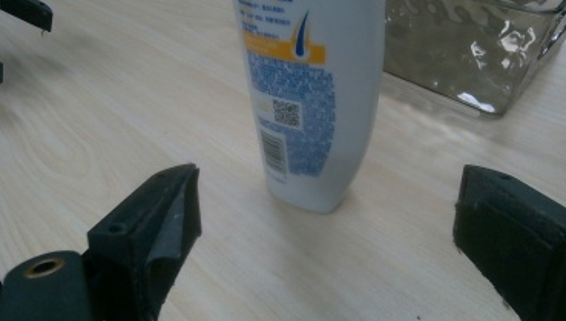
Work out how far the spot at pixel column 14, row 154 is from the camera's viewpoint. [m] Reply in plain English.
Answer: The spot at pixel column 14, row 154 is at a depth of 0.250m.
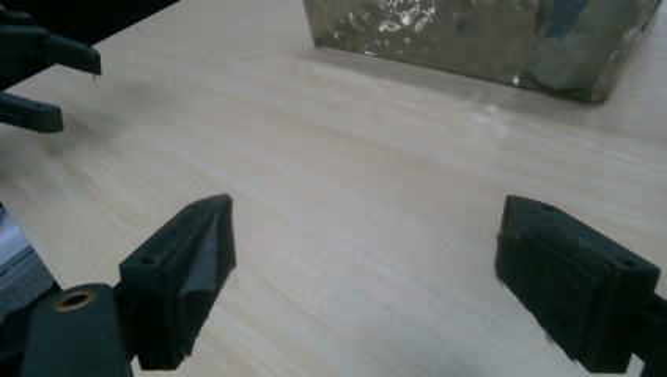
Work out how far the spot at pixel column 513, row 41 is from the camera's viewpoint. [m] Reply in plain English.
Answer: The spot at pixel column 513, row 41 is at a depth of 0.219m.
